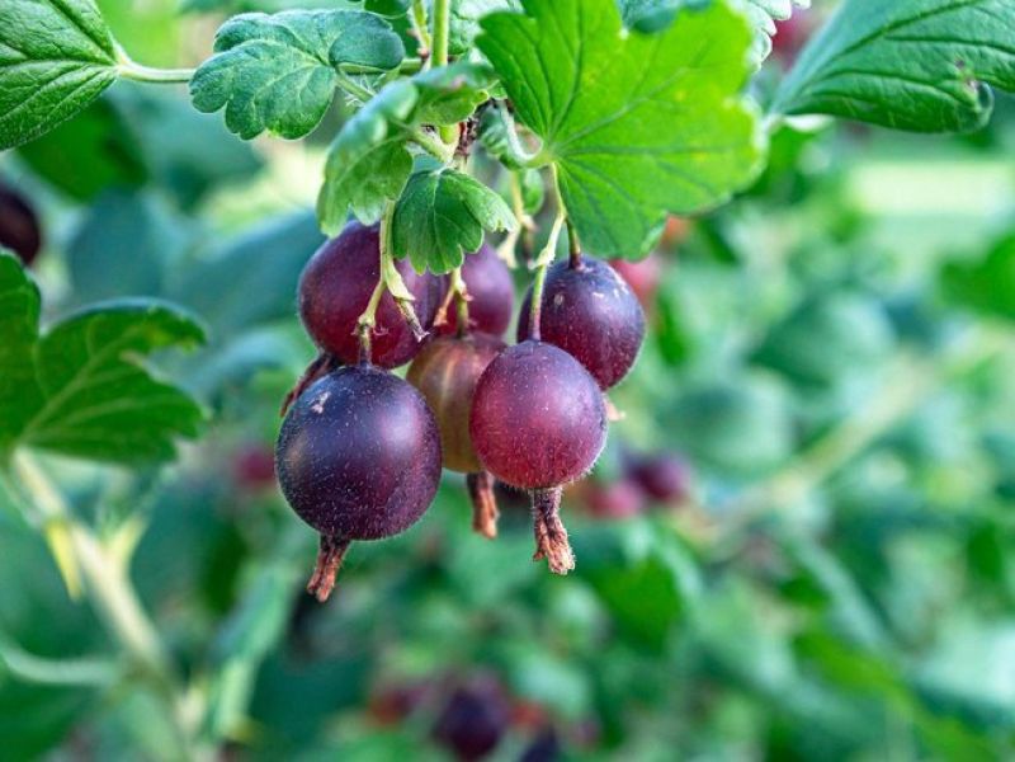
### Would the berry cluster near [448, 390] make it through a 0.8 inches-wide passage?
No.

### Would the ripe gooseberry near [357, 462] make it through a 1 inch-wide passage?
Yes.

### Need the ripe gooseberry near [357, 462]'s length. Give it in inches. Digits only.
0.8

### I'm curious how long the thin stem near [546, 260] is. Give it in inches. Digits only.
0.6

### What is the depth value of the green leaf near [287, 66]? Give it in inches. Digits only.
6.3

